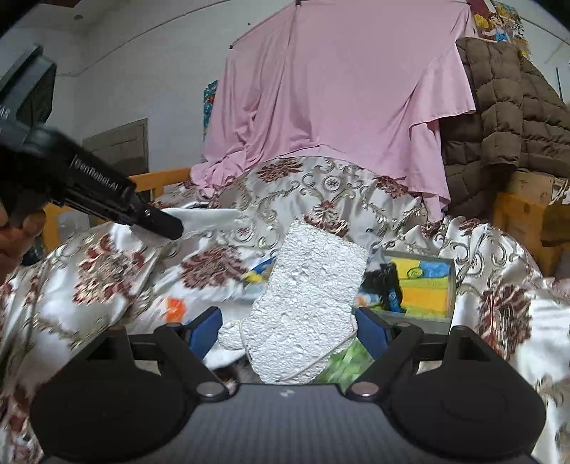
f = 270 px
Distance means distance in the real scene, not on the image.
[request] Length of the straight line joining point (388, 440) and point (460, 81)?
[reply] 937 millimetres
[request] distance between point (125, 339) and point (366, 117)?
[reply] 1176 millimetres
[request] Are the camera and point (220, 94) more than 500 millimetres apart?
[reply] yes
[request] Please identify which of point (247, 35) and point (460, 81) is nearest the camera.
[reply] point (460, 81)
